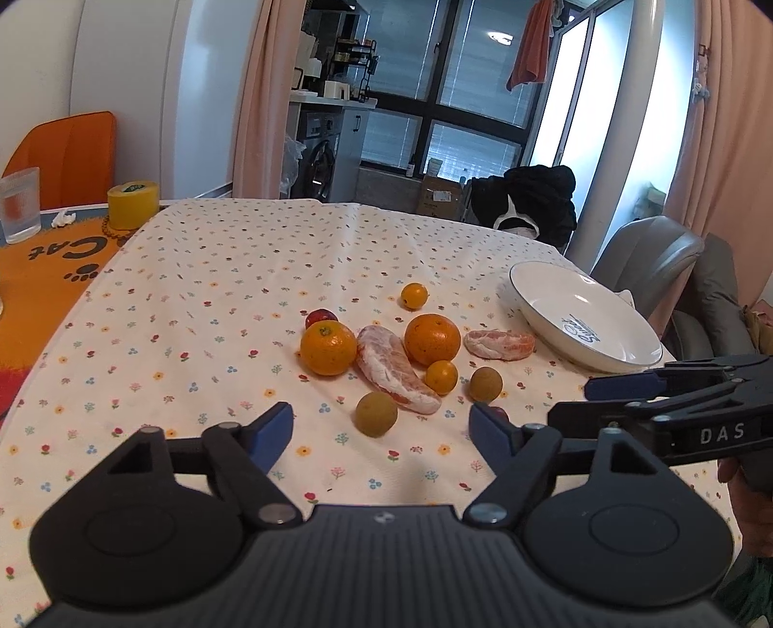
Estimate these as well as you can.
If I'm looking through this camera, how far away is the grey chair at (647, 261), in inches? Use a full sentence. From the viewpoint of this photo, the grey chair at (647, 261) is 39.4 in away.
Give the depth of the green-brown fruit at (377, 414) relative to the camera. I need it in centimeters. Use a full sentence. The camera is separated from the green-brown fruit at (377, 414) by 20.9 cm.
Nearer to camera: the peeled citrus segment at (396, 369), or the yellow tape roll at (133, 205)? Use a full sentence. Weighing the peeled citrus segment at (396, 369) against the yellow tape roll at (133, 205) for camera distance, the nearer is the peeled citrus segment.
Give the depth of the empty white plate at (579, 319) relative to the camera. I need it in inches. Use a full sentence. The z-distance from the camera to the empty white plate at (579, 319) is 16.0 in.
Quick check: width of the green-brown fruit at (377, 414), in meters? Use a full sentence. A gripper closing on the green-brown fruit at (377, 414) needs an opening of about 0.025 m.
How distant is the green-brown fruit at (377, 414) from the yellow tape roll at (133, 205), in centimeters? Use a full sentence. As the crow flies, the yellow tape roll at (133, 205) to the green-brown fruit at (377, 414) is 42.5 cm.
